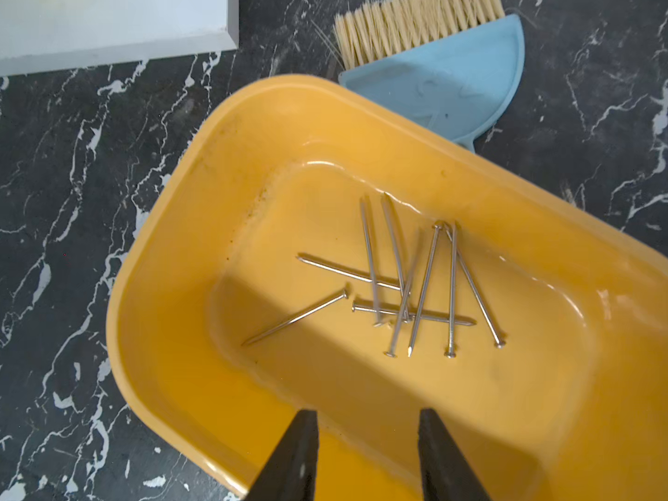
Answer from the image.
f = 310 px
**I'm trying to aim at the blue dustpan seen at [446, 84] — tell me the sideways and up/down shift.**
Right 5.1 cm, up 8.5 cm

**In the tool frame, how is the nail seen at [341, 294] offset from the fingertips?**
Left 1.8 cm, down 2.6 cm, forward 10.2 cm

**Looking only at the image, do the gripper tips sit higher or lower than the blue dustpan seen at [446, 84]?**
Lower

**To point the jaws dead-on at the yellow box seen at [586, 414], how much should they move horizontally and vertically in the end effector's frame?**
Right 11.8 cm, down 6.5 cm

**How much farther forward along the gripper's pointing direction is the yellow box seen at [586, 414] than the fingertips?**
5.3 cm

